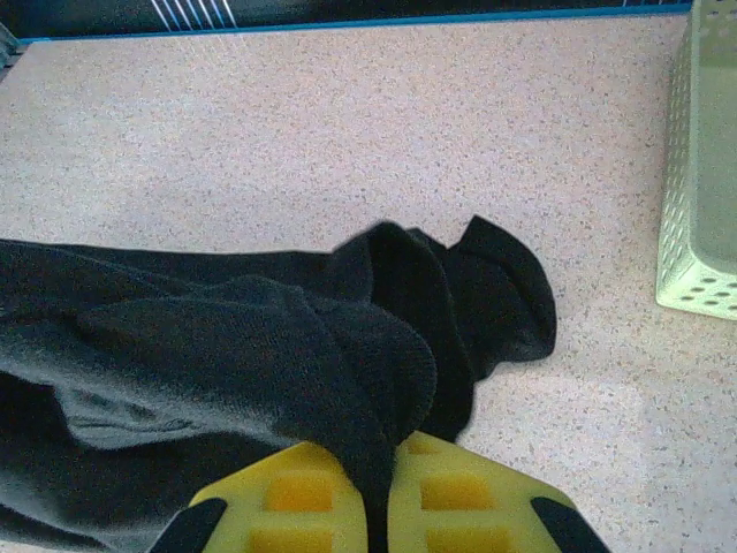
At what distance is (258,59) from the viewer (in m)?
0.574

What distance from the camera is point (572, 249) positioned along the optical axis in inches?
14.79

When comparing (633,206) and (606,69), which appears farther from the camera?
(606,69)

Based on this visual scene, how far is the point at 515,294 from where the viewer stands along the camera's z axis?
1.110ft

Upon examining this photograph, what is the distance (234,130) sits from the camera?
52.0cm

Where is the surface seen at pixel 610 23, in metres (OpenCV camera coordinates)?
(0.264, -0.282, 0.488)

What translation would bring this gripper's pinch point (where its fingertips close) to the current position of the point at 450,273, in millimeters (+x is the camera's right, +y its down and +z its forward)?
(63, -41, 269)

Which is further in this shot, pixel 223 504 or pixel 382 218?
pixel 382 218

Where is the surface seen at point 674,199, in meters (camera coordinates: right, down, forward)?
(0.229, -0.061, 0.336)

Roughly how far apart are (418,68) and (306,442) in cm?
51.2

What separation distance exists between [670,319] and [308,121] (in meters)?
0.398

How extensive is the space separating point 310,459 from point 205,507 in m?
0.019

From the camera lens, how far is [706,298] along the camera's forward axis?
1.012 ft

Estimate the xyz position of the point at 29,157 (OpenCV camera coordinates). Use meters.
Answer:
(-0.434, -0.158, 0.568)

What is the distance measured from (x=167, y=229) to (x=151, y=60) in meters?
0.305

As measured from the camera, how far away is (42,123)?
0.596m

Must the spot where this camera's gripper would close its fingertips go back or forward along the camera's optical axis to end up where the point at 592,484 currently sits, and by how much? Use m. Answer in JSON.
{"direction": "forward", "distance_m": 0.204}

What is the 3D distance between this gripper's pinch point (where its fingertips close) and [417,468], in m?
0.023

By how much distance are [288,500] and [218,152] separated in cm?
49.7

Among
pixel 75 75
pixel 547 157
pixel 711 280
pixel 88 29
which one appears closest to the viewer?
pixel 711 280

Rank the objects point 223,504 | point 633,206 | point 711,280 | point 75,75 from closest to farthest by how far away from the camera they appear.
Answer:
1. point 223,504
2. point 711,280
3. point 633,206
4. point 75,75

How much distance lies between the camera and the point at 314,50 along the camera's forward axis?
1.840 feet

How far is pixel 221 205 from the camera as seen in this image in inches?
18.50

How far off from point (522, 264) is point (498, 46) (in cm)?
29.6

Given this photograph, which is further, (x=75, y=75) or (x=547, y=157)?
(x=75, y=75)

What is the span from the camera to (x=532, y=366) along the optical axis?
1.112 ft

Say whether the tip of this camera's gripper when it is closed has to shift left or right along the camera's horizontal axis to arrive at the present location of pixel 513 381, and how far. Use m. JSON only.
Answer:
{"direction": "right", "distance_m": 0.105}
